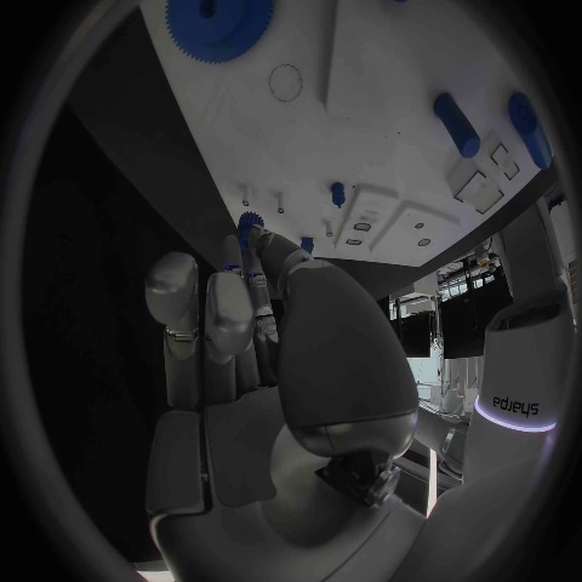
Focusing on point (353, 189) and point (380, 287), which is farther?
point (380, 287)

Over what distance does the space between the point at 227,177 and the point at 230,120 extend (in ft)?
0.189

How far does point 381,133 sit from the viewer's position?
0.096 m

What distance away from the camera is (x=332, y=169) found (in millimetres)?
138

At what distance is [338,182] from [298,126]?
6.7cm

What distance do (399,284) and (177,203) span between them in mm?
560

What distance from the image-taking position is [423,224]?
0.171m

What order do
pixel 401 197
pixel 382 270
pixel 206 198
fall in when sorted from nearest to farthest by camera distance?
pixel 401 197 < pixel 206 198 < pixel 382 270

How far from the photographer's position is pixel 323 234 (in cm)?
24.3

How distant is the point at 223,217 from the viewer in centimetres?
21.7

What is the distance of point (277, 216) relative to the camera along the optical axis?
0.210m

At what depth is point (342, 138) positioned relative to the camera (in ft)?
0.356

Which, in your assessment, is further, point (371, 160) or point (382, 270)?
point (382, 270)

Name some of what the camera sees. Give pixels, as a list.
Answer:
- small blue gear [250, 226]

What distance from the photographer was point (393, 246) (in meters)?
0.239

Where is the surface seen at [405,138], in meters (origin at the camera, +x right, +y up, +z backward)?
(0.099, 0.103, -0.092)

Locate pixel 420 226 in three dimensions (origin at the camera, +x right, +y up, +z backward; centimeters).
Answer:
(18.4, 7.2, -17.5)

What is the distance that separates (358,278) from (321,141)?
0.341m
